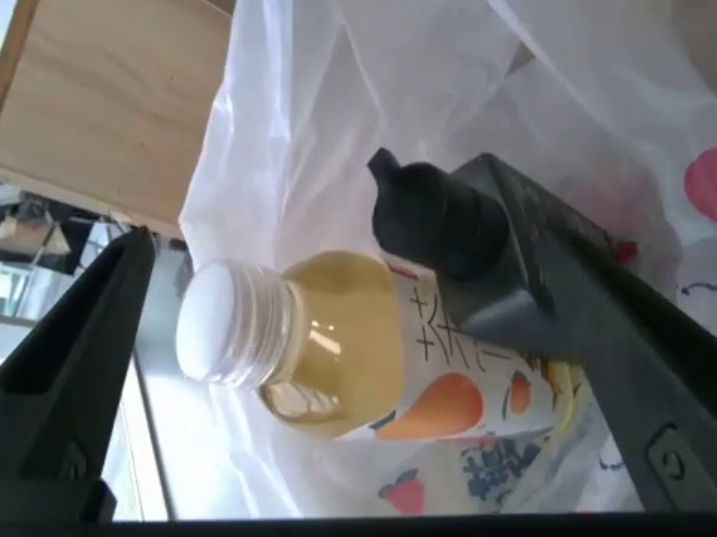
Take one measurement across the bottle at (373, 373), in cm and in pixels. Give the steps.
Physical size: about 6.1 cm
Edge pixels: (372, 437), (377, 260)
Apparent size = sqrt((377 - 372)^2 + (437 - 260)^2) = 177 px
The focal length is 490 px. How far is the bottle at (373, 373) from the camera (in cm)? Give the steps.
Depth = focal length * physical size / apparent size = 490 * 6.1 / 177 = 16.9 cm
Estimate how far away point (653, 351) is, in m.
0.081
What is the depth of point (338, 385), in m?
0.156
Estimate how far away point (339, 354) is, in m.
0.154
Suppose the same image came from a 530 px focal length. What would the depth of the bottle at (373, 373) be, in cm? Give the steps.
Depth = focal length * physical size / apparent size = 530 * 6.1 / 177 = 18.3 cm
